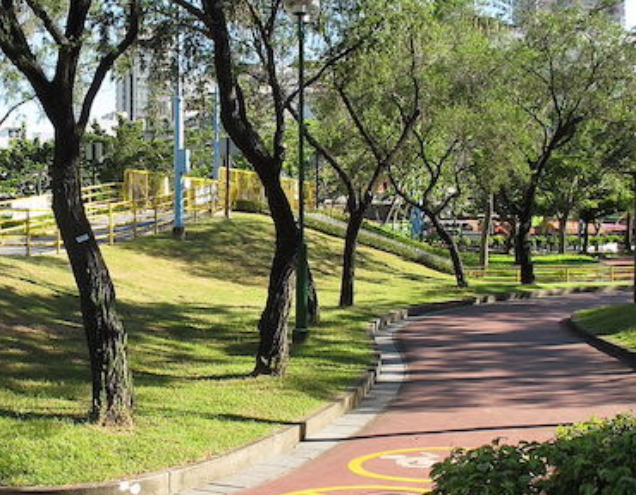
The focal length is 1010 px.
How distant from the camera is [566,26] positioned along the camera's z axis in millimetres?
33168

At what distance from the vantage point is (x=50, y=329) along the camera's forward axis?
1630 centimetres

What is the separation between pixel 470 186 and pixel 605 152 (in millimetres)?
6260

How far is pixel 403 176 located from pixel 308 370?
84.5 feet

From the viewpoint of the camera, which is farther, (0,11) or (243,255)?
(243,255)

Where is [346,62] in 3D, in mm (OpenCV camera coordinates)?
(596, -3947, 21549)

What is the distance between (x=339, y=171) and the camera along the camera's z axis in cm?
2612

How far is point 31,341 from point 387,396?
5.45 meters

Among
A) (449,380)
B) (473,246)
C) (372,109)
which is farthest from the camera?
(473,246)

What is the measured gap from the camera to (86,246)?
35.4ft

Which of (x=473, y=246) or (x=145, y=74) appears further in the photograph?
(x=473, y=246)

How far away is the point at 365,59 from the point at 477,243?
4892 cm

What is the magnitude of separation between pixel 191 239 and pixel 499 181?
11585mm

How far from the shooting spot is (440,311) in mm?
27802

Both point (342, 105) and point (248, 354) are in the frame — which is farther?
point (342, 105)

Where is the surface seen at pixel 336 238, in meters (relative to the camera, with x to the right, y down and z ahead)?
(0.71, -0.39, 41.27)

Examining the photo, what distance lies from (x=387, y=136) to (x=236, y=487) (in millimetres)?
23176

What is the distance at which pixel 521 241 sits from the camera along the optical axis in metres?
37.2

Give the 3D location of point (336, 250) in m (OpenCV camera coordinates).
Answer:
(0.67, 0.09, 38.71)

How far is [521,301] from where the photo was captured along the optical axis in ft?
106

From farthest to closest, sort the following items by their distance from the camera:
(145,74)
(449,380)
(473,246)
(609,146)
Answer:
1. (473,246)
2. (609,146)
3. (145,74)
4. (449,380)

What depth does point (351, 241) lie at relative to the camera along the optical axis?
25925mm

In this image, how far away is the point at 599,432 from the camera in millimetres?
4612
